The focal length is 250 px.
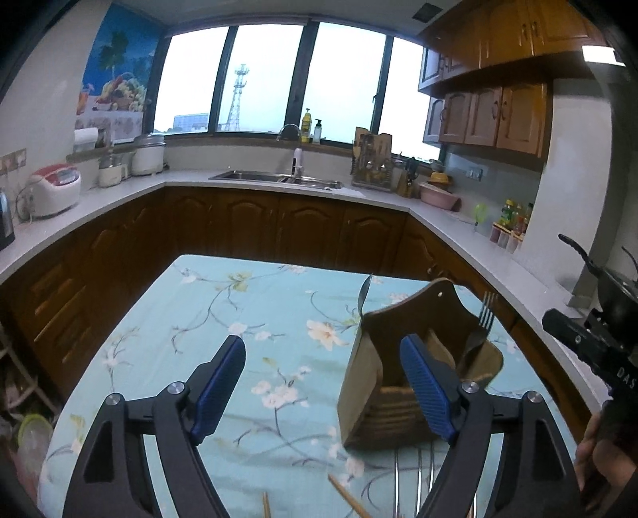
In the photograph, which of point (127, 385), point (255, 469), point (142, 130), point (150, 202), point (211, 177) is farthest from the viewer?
point (142, 130)

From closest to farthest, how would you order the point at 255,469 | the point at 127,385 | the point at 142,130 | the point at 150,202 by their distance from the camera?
the point at 255,469
the point at 127,385
the point at 150,202
the point at 142,130

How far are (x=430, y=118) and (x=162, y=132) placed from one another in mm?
2222

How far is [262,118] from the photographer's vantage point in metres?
1.618

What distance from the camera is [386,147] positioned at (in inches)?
58.31

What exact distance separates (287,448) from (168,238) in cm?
145.3

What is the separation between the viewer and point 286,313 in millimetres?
415

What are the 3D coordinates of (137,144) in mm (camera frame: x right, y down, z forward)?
(-1279, -891, 1154)

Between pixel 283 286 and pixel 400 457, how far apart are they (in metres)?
0.371

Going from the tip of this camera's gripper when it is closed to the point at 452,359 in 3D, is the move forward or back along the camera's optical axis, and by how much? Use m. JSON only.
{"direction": "forward", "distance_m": 0.054}

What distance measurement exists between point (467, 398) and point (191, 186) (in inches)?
56.55

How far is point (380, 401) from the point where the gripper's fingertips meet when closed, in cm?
9.7

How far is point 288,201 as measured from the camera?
1.251 m

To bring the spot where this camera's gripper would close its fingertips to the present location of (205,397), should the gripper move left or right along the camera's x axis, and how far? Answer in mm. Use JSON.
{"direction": "left", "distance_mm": 38}

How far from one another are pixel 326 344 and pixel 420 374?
289mm

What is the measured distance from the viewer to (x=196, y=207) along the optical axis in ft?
3.998

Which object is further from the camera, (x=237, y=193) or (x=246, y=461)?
(x=237, y=193)

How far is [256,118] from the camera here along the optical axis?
1.615 meters

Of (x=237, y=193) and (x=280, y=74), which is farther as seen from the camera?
(x=280, y=74)

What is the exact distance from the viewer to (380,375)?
0.551 feet

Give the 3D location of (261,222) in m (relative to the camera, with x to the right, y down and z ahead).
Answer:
(-0.334, -0.273, 1.293)

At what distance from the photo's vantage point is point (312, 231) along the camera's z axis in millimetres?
1334

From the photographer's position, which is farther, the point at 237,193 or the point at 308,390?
the point at 237,193

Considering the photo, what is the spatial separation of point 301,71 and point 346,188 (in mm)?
1117

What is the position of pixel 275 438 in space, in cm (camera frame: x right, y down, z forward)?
(-5.1, 18.0, 22.0)

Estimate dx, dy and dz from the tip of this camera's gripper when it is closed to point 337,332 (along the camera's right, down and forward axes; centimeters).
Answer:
(2.5, 6.3, 26.5)

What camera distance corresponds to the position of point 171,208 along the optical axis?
3.941 feet
